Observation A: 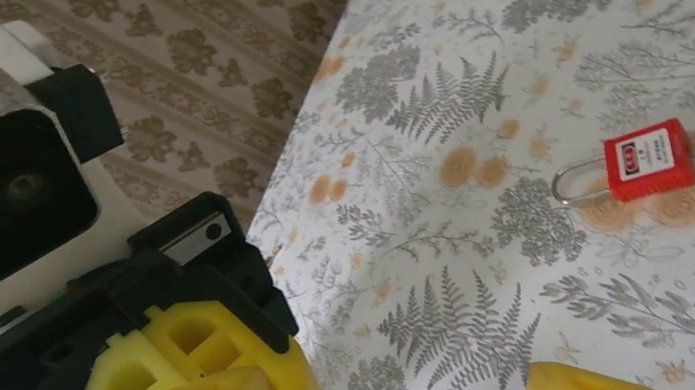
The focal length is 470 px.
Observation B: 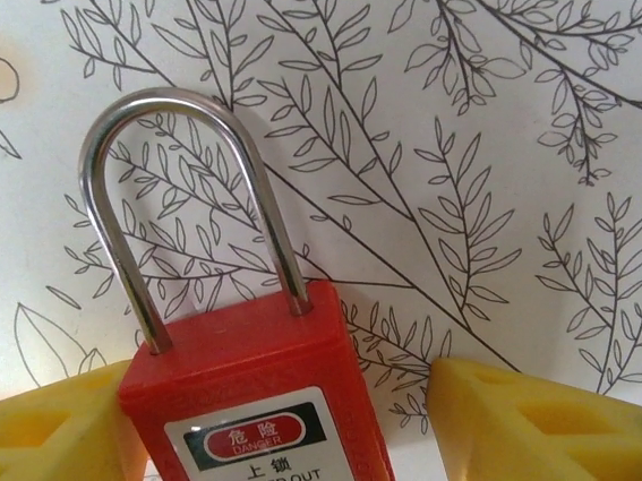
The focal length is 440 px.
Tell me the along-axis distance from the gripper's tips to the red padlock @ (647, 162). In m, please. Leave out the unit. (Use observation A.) 0.199
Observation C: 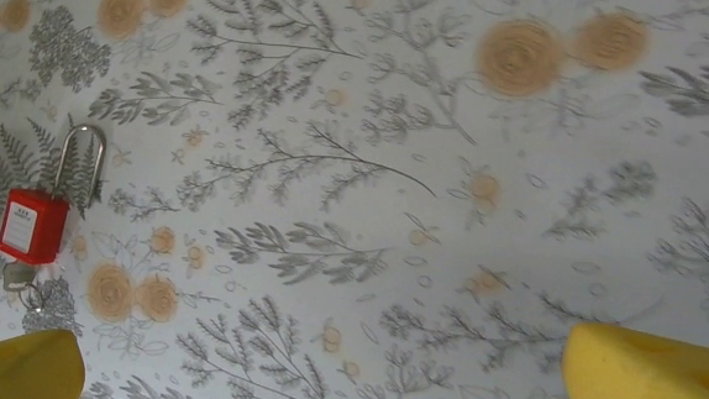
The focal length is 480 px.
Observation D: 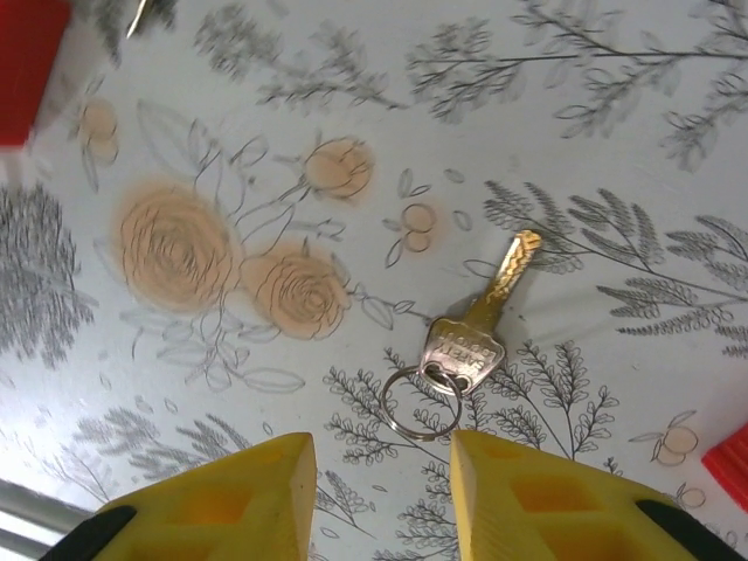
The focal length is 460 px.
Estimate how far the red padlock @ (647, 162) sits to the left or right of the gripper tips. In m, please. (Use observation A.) right by 0.156
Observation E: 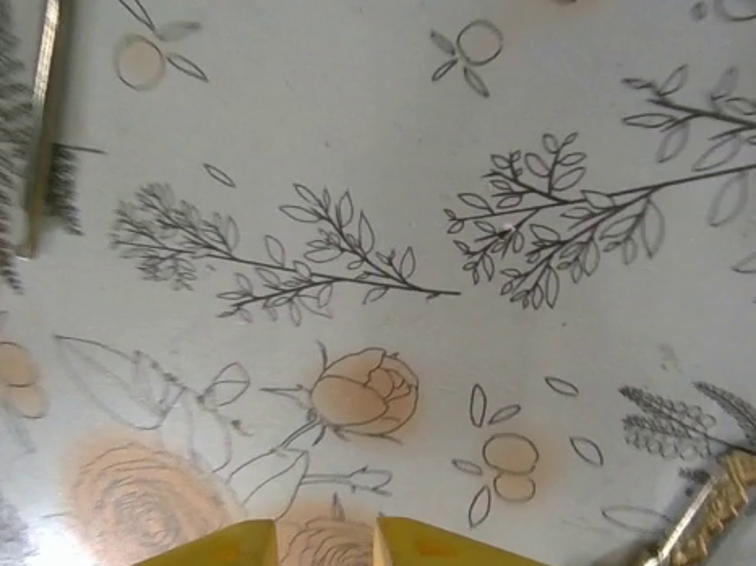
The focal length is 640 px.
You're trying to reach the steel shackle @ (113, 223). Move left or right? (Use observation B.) left
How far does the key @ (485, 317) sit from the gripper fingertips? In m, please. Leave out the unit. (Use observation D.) 0.053
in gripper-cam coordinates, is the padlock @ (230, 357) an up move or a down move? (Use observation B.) up
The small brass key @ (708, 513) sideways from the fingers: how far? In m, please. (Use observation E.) right by 0.060
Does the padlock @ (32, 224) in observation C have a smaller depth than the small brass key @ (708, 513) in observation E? No.
